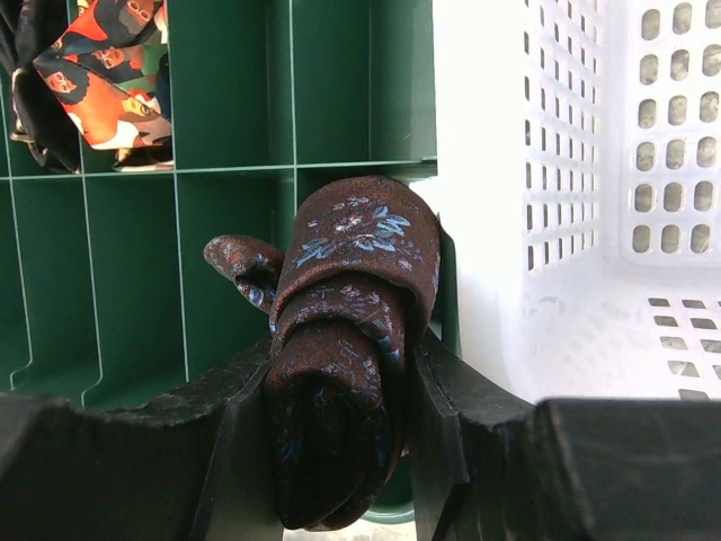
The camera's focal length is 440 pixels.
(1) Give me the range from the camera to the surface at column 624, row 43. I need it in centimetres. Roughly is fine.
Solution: The camera is 16 centimeters from the surface at column 624, row 43.
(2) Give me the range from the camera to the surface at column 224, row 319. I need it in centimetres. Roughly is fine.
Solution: The camera is 21 centimeters from the surface at column 224, row 319.
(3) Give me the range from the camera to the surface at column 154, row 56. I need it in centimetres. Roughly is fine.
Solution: The camera is 17 centimeters from the surface at column 154, row 56.
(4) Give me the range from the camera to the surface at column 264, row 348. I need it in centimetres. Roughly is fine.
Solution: The camera is 11 centimeters from the surface at column 264, row 348.
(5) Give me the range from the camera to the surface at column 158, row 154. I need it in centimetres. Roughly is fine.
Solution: The camera is 19 centimeters from the surface at column 158, row 154.
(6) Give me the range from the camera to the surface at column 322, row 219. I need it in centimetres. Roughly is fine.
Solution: The camera is 11 centimeters from the surface at column 322, row 219.
